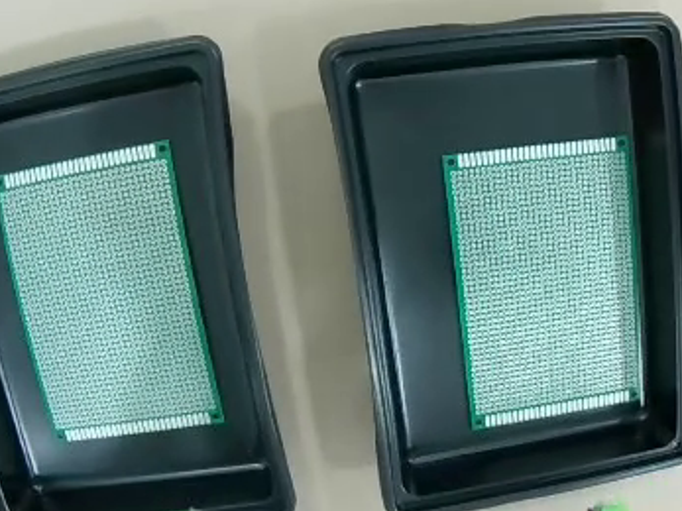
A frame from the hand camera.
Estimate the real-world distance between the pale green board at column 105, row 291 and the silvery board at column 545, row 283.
Somewhere around 183 mm.
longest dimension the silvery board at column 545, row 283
It measures roughly 120 mm.
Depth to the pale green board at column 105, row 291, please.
I'd estimate 272 mm.
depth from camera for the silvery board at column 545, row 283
It's 295 mm away.
